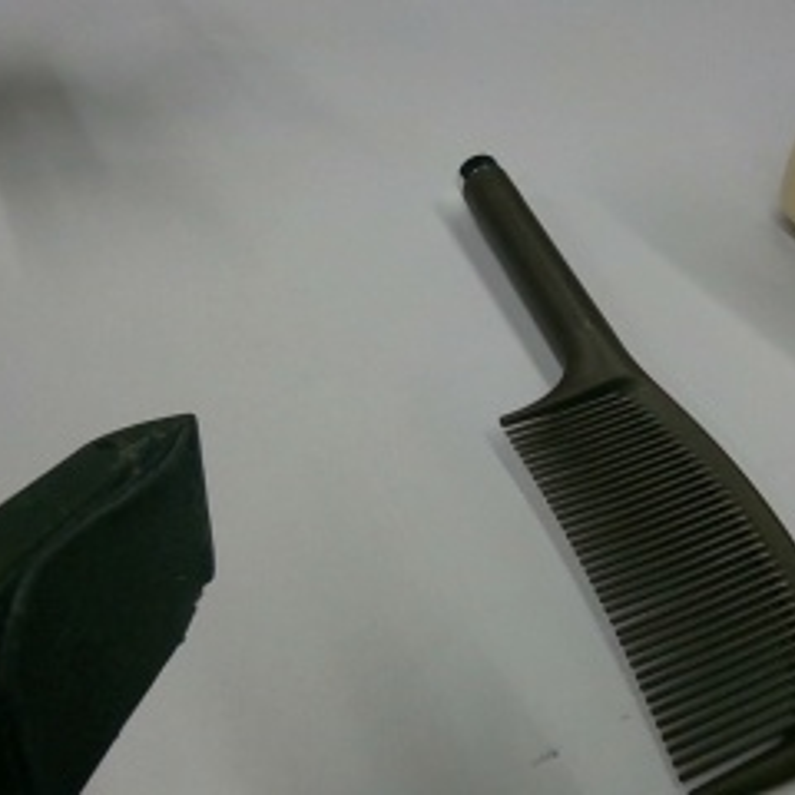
[INFO] the comb at [700, 574] depth (from camera): 17 centimeters
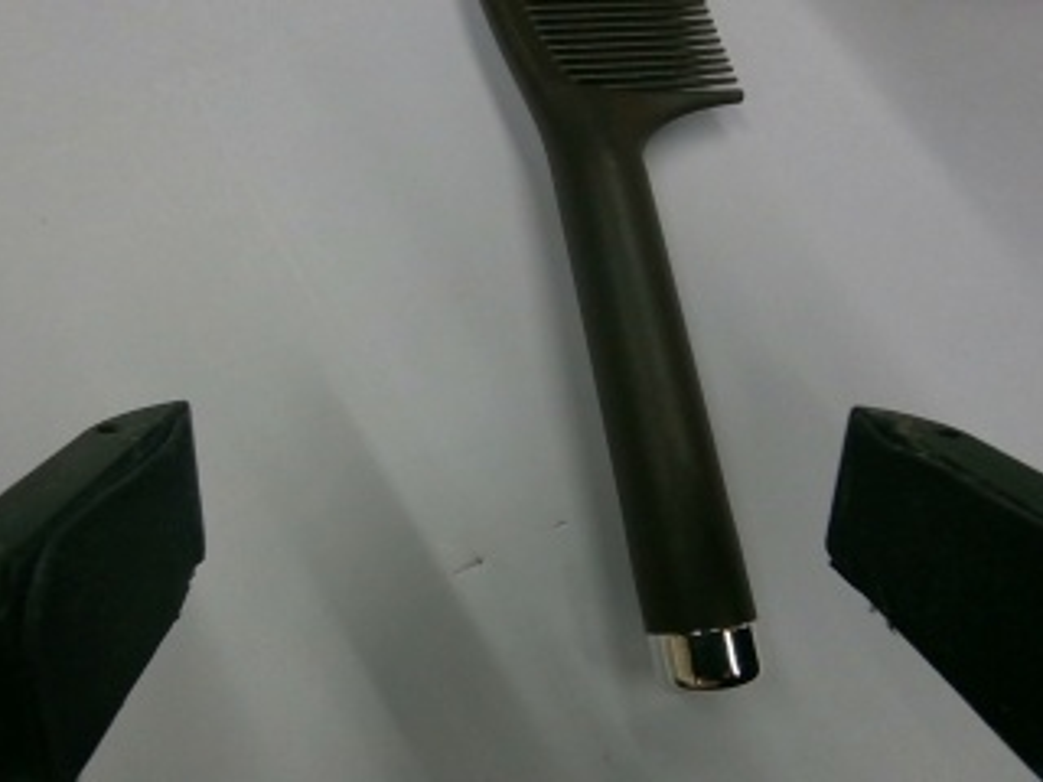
[INFO] the handle depth (from camera): 13 centimeters
